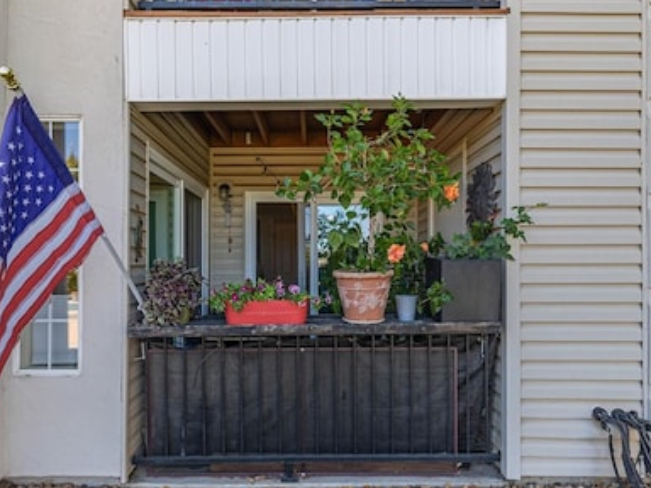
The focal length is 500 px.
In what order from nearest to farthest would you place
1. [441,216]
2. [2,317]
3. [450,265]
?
1. [2,317]
2. [450,265]
3. [441,216]

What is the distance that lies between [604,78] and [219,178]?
387cm

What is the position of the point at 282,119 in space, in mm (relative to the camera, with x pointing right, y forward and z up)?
(-382, 4407, 1075)

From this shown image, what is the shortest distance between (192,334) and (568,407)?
2.24 metres

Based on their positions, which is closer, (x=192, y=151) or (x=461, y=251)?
(x=461, y=251)

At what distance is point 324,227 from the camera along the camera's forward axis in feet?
9.81

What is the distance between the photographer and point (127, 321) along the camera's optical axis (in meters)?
2.91

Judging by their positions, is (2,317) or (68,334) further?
(68,334)

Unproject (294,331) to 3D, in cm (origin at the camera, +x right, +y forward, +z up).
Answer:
(-18, 285, -51)

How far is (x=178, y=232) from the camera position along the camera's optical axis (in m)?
4.25

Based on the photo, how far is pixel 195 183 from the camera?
488 centimetres

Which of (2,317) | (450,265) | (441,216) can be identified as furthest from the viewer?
(441,216)

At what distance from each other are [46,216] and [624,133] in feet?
10.4

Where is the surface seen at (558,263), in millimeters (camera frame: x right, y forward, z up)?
(1361, 2977, -121)

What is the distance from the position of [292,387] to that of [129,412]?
996 mm

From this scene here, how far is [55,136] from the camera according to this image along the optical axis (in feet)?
9.65

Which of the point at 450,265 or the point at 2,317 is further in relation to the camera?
the point at 450,265

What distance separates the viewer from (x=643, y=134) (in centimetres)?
298

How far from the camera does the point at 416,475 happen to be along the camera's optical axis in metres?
3.00

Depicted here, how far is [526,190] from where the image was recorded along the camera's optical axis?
2985 mm

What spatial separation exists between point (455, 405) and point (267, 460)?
1163 millimetres

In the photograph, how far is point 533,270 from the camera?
9.77 feet

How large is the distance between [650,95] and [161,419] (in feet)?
11.2
